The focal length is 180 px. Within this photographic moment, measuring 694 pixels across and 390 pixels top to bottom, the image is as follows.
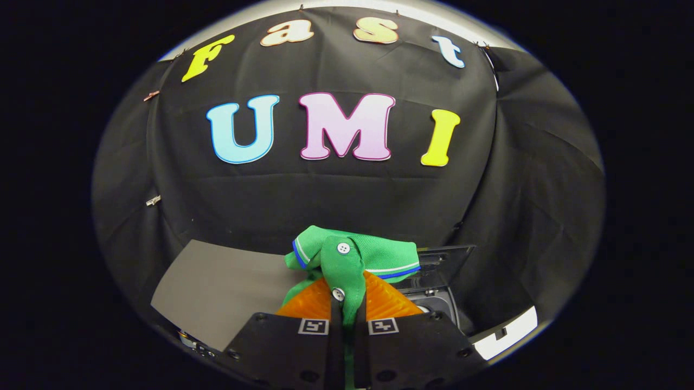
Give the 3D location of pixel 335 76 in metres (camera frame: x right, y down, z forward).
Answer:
(-0.054, -0.540, 0.497)

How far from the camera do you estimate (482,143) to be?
2.198ft

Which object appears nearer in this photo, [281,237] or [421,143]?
[421,143]

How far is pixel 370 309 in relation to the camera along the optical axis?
0.08 metres

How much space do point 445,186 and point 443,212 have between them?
181 millimetres

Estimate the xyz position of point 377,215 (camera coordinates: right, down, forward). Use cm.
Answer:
(12.8, 7.4, 84.5)

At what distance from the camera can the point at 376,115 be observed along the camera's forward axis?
597mm

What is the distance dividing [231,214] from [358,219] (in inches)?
25.73

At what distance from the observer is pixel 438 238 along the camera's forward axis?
0.99 m

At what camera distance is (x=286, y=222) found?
0.82 metres

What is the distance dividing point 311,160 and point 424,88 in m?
0.59

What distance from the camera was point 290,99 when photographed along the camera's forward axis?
20.90 inches

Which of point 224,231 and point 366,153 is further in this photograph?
point 224,231

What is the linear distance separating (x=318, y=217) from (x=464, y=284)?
1042 mm

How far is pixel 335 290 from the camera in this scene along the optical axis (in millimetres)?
100

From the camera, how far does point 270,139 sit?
0.61 m

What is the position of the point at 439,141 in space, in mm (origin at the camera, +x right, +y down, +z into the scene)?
(390, -305, 667)

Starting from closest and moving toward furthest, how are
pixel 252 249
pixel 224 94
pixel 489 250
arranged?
pixel 224 94
pixel 489 250
pixel 252 249

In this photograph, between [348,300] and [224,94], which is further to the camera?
[224,94]

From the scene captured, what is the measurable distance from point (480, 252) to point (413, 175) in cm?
66.2

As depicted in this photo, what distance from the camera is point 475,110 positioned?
577 mm

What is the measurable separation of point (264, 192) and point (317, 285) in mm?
717

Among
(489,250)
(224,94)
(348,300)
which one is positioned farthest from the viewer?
(489,250)
